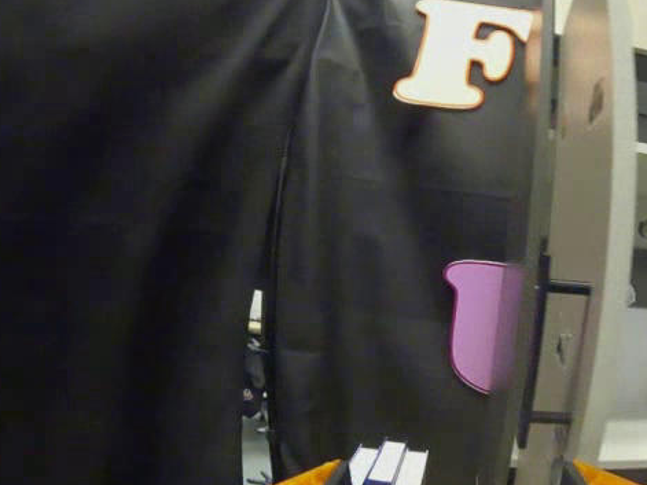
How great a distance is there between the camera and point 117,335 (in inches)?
20.66

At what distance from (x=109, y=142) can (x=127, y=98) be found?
2.43 inches

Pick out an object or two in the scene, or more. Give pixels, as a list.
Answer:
- dark bar handle (535,349)

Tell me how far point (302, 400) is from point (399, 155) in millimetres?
546

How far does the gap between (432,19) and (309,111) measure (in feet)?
1.087

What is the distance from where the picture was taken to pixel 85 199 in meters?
0.468

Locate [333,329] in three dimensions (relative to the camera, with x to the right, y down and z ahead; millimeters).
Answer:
(14, 178, 793)

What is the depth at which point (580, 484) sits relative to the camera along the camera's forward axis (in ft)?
0.337

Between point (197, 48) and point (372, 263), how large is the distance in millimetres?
517

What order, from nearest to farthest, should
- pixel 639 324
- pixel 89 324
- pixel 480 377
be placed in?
1. pixel 89 324
2. pixel 639 324
3. pixel 480 377

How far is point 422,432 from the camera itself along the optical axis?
77.6cm

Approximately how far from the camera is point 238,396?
2.330ft

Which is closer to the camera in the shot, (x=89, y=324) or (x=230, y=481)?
(x=89, y=324)

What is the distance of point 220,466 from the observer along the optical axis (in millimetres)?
673

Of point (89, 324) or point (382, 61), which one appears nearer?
point (89, 324)

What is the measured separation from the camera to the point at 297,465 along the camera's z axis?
2.532 ft

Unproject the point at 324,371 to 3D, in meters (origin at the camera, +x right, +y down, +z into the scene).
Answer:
(-0.006, 0.268, 0.784)

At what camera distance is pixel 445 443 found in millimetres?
765
